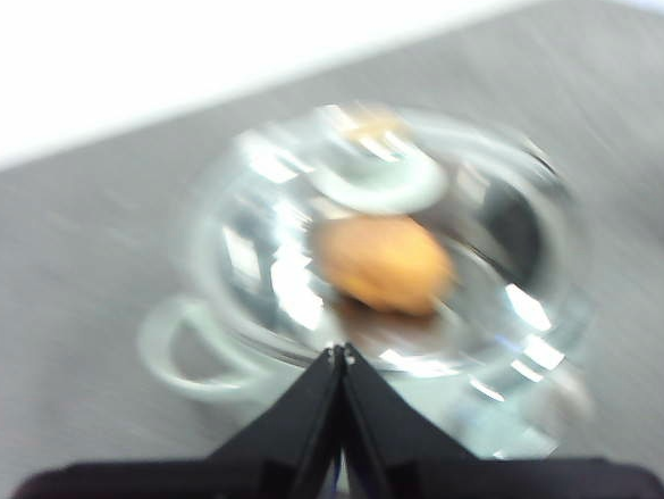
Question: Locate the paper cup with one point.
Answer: no paper cup visible

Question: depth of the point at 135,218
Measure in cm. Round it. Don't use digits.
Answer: fifty-eight centimetres

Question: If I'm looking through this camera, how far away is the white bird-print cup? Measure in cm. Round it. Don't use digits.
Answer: white bird-print cup not visible

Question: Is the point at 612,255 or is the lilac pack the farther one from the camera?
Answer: not in frame

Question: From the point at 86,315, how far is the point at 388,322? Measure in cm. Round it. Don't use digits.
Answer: twenty-eight centimetres

